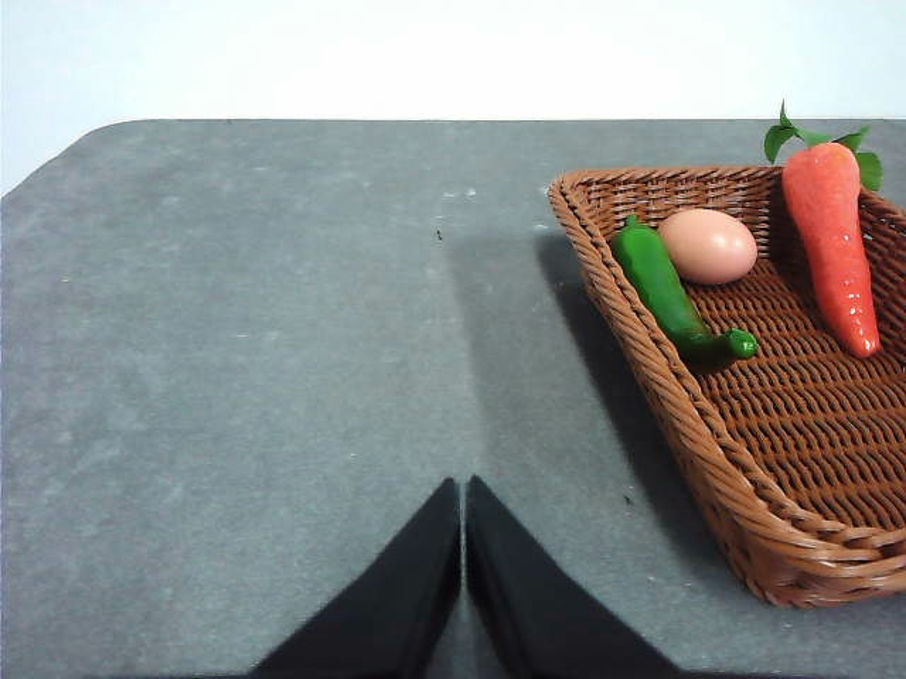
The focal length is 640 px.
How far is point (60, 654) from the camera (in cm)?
20.8
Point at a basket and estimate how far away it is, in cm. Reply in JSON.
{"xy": [708, 425], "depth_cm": 21.6}
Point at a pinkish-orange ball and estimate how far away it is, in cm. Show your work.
Position in the image: (708, 244)
Endpoints: (694, 210), (730, 282)
Span in the image = √((730 - 694)² + (282 - 210)²) = 80 px
True span ≈ 4.7 cm
Distance from the camera = focal length × true span / span in the image = 640 × 4.7 / 80 = 37.6 cm
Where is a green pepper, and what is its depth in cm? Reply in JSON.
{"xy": [666, 283], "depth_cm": 33.9}
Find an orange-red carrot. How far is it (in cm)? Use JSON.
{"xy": [835, 241], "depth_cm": 35.6}
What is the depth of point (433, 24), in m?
0.649
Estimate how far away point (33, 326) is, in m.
0.357
